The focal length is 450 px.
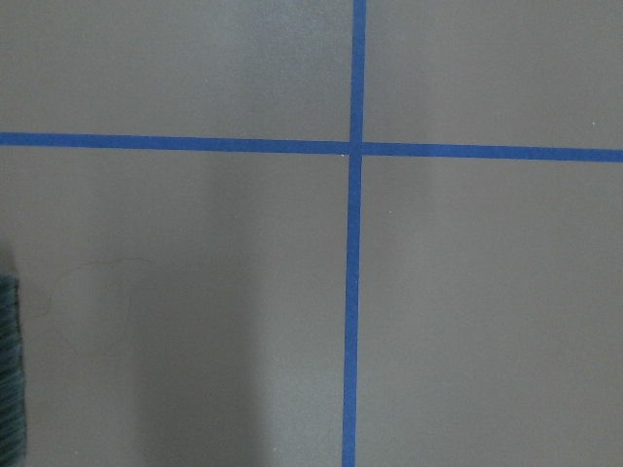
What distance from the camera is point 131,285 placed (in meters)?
0.340

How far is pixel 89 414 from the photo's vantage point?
0.337 meters

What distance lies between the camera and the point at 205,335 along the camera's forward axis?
0.341 m

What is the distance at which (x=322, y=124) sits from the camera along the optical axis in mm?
344

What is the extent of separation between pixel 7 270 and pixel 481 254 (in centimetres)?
36.0

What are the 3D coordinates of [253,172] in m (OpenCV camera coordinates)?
(-0.045, -0.045, 0.343)

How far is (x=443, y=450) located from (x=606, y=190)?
23.8 centimetres

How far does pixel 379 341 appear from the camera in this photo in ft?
1.127

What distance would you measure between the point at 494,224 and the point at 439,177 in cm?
5.6

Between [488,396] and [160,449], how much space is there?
25.2 centimetres

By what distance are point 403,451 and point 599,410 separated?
156 mm

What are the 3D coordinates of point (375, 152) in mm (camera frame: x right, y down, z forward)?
(48, -61, 345)

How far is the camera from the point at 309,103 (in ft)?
1.129

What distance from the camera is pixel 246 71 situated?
34.3 centimetres

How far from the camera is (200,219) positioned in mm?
342

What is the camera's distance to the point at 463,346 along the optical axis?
0.345 metres

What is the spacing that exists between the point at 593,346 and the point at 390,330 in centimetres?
15.8

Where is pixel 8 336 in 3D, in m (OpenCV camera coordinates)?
(-0.221, 0.076, 0.325)
